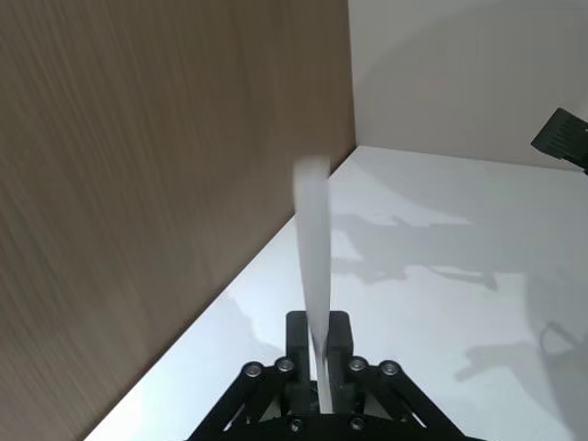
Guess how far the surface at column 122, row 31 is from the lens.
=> 356 millimeters
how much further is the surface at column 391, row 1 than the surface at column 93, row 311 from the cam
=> 267 millimeters
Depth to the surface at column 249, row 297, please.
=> 520 millimeters
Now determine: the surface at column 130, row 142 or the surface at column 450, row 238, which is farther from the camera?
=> The surface at column 450, row 238
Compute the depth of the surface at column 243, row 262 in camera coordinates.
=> 572 millimeters
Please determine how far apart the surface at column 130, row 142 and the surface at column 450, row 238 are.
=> 390 millimeters
